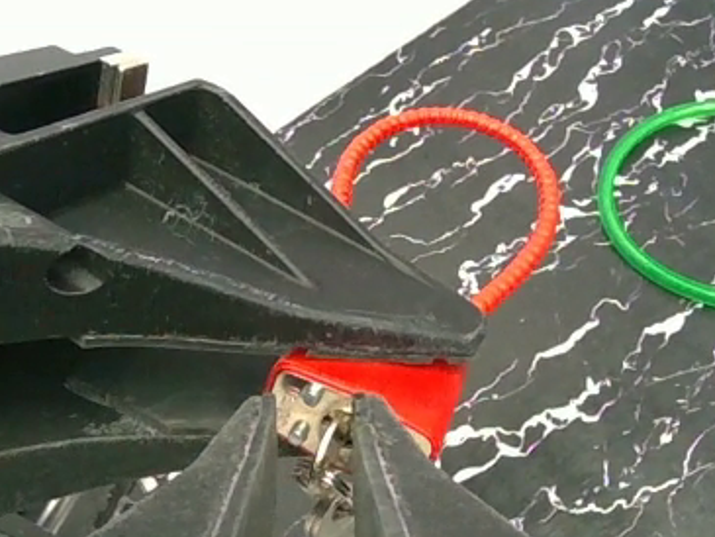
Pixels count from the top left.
distance from camera to the silver key seen at [322, 438]? (in meters) Digits only.
0.153
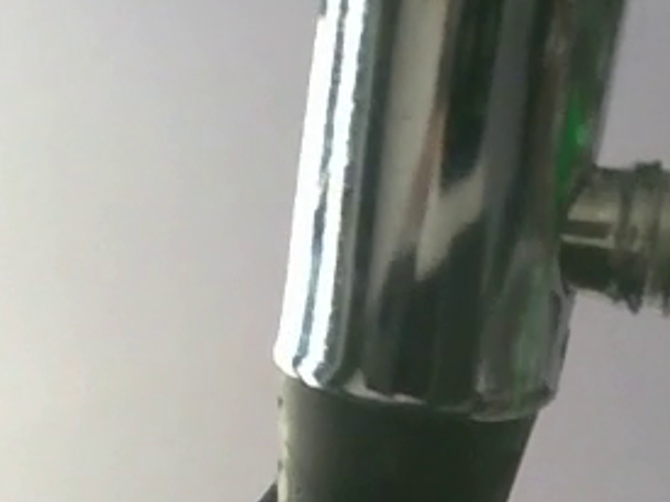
distance from camera to the cylinder seen at [456, 91]? (in meters) Digits only.
0.074
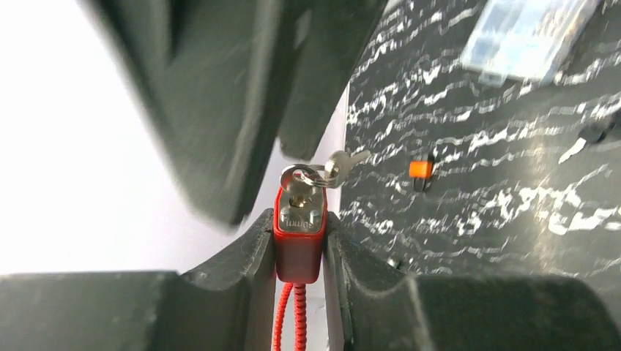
distance from camera to the red padlock seen at [299, 252]? (in meters) Digits only.
0.112
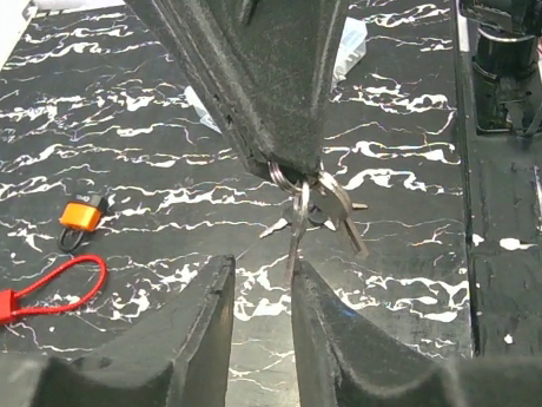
distance from camera to pixel [57, 296]? (in meters) Digits only.
0.551
